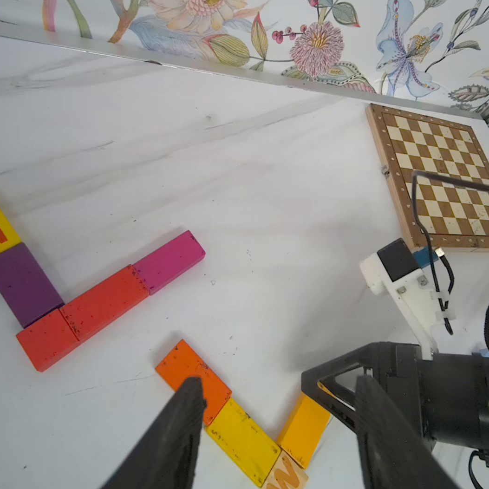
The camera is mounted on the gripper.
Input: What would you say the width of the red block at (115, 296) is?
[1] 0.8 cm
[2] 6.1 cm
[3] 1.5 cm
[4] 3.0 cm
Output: 4
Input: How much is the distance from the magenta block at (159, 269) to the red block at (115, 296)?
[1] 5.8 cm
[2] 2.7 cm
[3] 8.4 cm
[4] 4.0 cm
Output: 4
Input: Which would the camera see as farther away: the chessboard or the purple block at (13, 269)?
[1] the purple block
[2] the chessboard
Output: 2
